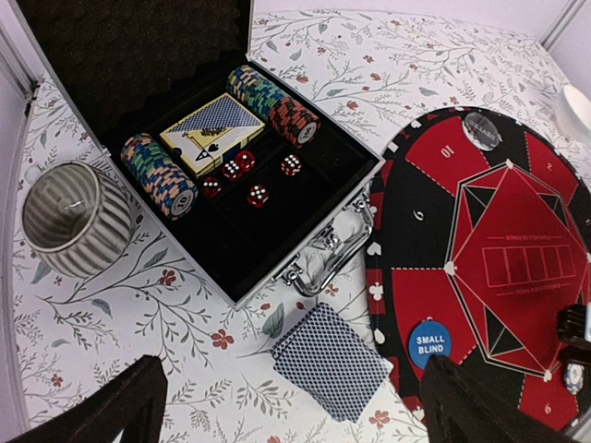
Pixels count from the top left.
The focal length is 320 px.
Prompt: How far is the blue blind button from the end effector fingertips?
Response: 22.9 cm.

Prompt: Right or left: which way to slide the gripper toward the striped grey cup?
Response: Left.

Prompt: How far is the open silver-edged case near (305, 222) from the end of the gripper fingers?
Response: 18.2 cm.

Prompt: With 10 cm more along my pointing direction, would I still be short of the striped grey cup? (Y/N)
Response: Y.

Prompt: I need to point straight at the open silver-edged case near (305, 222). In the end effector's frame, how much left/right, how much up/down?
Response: Right 0.9 cm, then down 3.2 cm.

